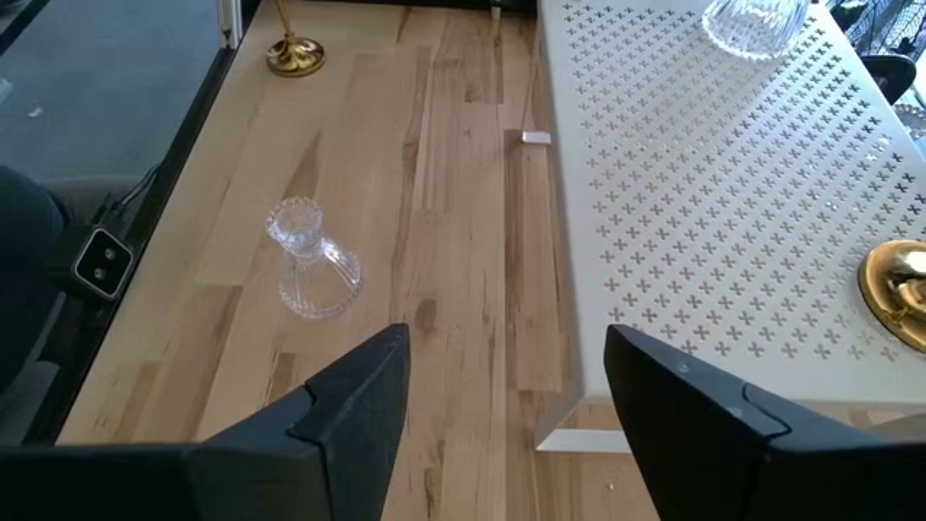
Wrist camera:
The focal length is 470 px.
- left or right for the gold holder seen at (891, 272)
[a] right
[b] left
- [a] right
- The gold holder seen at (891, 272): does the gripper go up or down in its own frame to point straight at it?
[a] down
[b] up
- [a] down
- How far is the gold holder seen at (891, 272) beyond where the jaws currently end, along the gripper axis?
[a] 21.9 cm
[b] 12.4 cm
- [b] 12.4 cm
